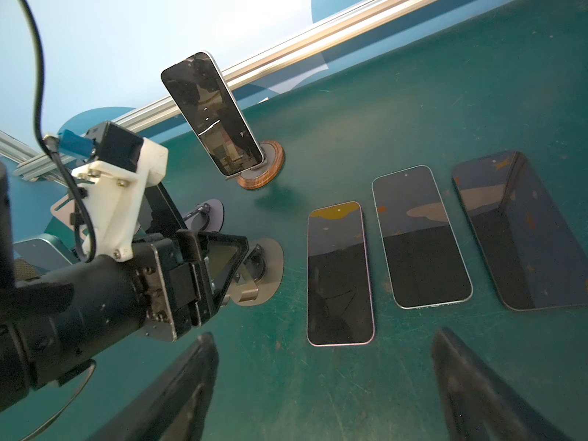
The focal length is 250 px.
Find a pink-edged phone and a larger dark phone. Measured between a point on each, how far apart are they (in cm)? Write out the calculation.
Pink-edged phone: at (340, 275), depth ~ 27.4 cm
Larger dark phone: at (522, 229), depth ~ 23.2 cm
Gap across the image ~ 17.4 cm
Depth gap = 27.4 - 23.2 = 4.2 cm
Distance = sqrt(gap across the image**2 + depth gap**2) = sqrt(17.4**2 + 4.2**2) = 17.9 cm
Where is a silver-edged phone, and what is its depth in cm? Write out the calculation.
Location: (420, 236)
Edges: (397, 172), (436, 305)
Span in pixels = sqrt((436 - 397)**2 + (305 - 172)**2) = 139 px
Real span ~ 14.8 cm
Depth = focal length * real span / span in pixels = 250 * 14.8 / 139 = 26.6 cm
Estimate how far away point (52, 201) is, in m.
0.643
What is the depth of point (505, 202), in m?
0.249
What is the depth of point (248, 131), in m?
0.335
